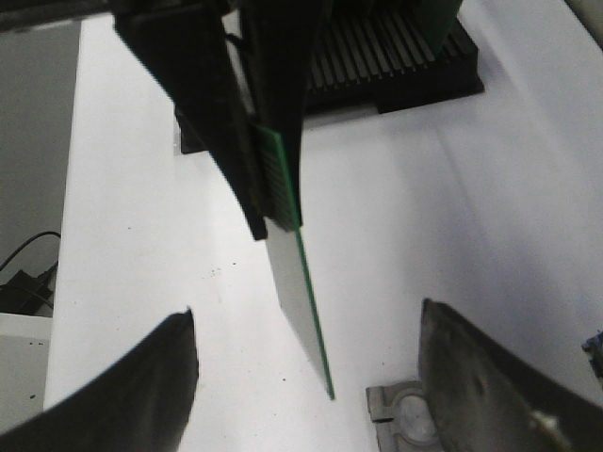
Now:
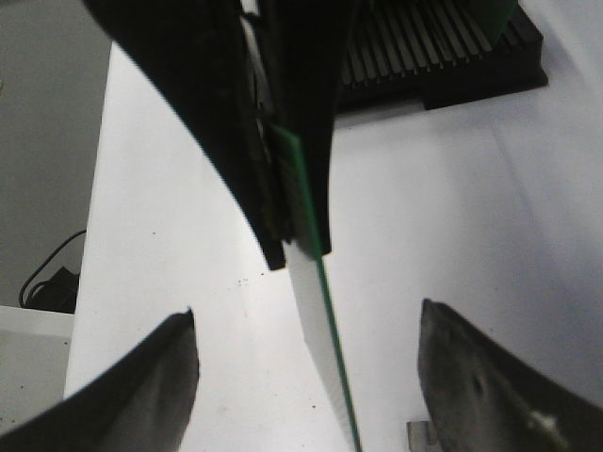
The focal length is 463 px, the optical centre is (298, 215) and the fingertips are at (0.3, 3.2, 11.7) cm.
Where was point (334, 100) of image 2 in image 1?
[303, 103]
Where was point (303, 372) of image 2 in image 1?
[274, 350]
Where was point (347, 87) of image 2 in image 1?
[309, 92]
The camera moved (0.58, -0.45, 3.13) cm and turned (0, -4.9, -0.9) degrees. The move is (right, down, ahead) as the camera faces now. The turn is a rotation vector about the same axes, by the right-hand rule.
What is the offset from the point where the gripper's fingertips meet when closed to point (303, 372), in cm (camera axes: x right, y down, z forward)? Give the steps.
Same point in image 1: (274, 350)
Lens distortion: small
With the camera's turn undone = (274, 350) rotated by (0, 4.9, 0.9) degrees = (312, 350)
Disparity in y = 350 - 372 = -22 px
Pixels from centre = 350 - 215 = 135 px
Depth = (focal length · move down - pixels from centre · move ahead) / disparity = (463 · (-0.45) - 135 · 3.13) / (-22) = (-208.35 - 422.55) / (-22) = -630.9 / (-22) = 28.7 cm
Right of the camera = (x - centre x) · depth / focal length = (303 - 298) · 28.7 / 463 = 0.3 cm
Down from the camera = (y - centre y) · depth / focal length = (372 - 215) · 28.7 / 463 = 9.7 cm
From the fingertips = (right, down, depth) - fingertips = (0.3, 9.7, 28.7) - (0.3, 3.2, 11.7) = (0.0, 6.5, 17.0) cm
Is that point where the fingertips would close? no
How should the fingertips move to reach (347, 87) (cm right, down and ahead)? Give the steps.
Same point in image 1: (309, 92)
Lens distortion: small
With the camera's turn undone = (309, 92) rotated by (0, 4.9, 0.9) degrees = (351, 92)
Disparity in y = 92 - 87 = 5 px, too small to triangulate
Estimated depth ≈ 34.8 cm
Right of the camera = (x - centre x) · depth / focal length = (347 - 298) · 34.8 / 463 = 3.7 cm
Down from the camera = (y - centre y) · depth / focal length = (87 - 215) · 34.8 / 463 = -9.6 cm
From the fingertips = (right, down, depth) - fingertips = (3.7, -9.6, 34.8) - (0.3, 3.2, 11.7) = (3.4, -12.8, 23.1) cm
Is that point where the fingertips would close? no
